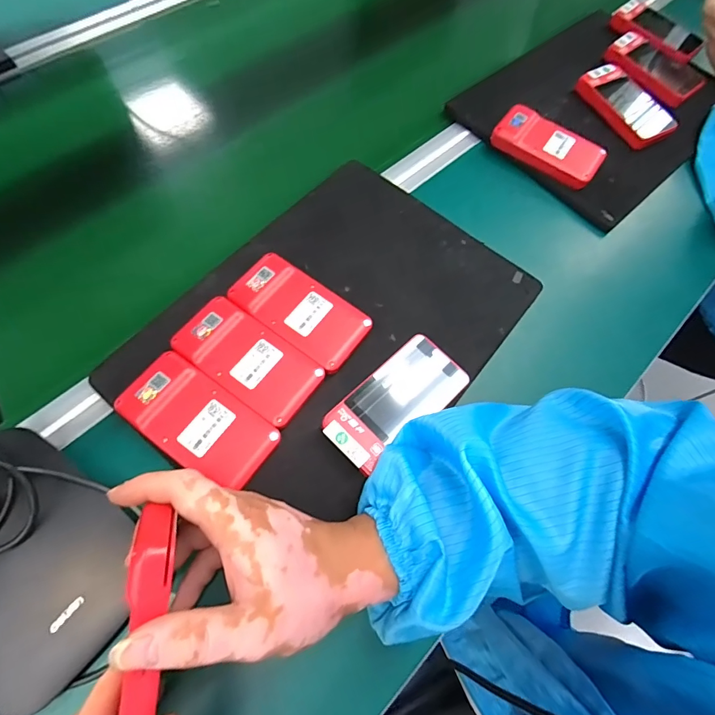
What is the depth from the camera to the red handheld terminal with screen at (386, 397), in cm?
34.2
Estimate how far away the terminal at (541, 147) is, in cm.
47.3
